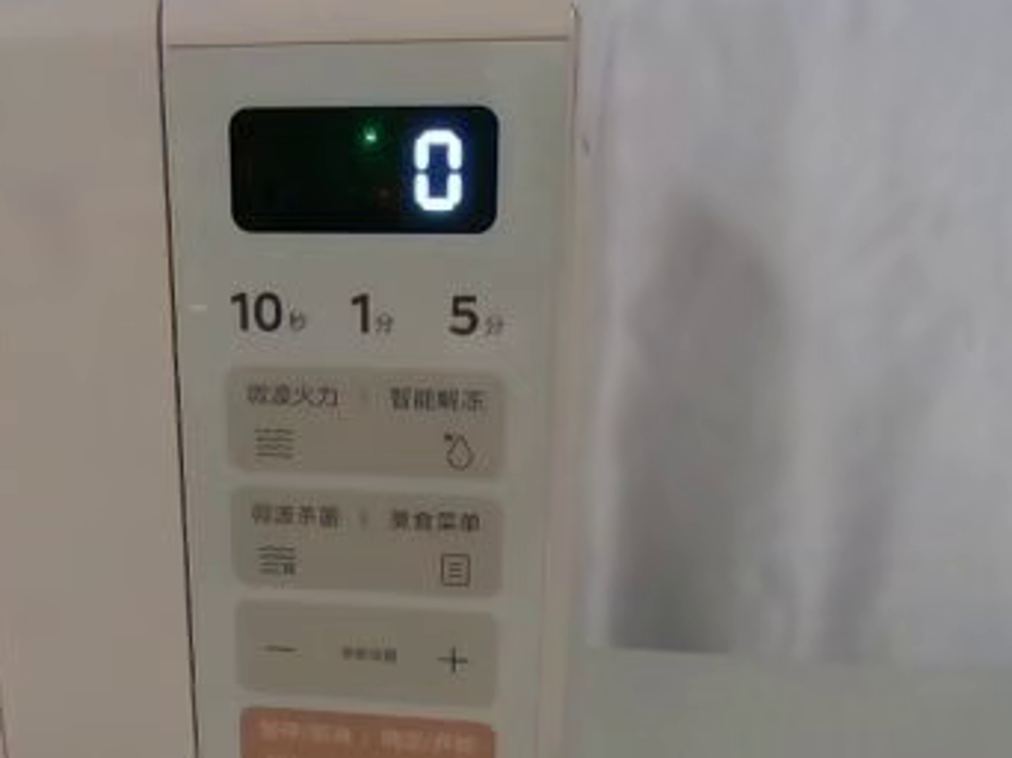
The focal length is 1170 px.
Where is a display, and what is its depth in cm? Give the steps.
Location: (403, 167)
Endpoints: (232, 170), (495, 170)
Size in pixels = 495 − 232 = 263 px
Actual size ≈ 5.2 cm
Depth = focal length × actual size ÷ size in pixels = 1170 × 5.2 ÷ 263 = 23.1 cm
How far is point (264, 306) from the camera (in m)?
0.239
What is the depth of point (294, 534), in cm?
25.3
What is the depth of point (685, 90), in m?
0.522
